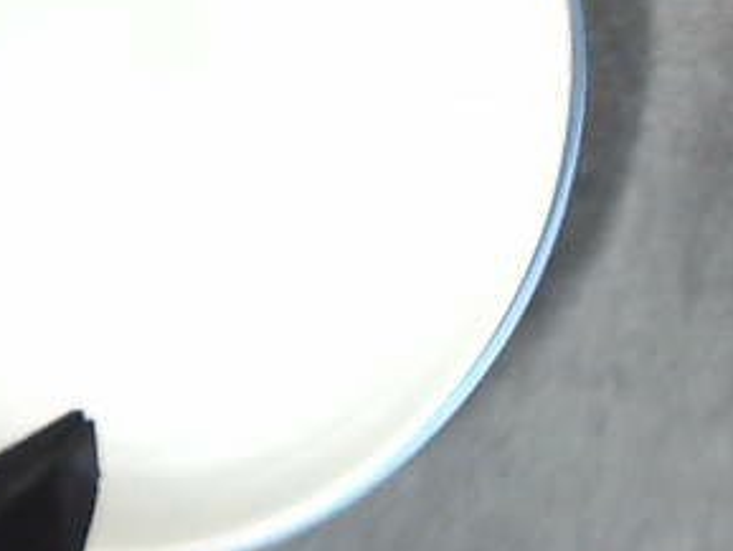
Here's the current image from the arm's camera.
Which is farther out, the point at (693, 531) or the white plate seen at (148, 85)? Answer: The white plate seen at (148, 85).
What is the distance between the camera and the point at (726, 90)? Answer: 243 mm.
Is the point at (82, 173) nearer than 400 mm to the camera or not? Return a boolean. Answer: True
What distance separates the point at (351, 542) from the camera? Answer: 265 mm.
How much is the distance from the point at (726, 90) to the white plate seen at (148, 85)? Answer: 138 mm.
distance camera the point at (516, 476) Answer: 253 mm.
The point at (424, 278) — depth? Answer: 252 mm.
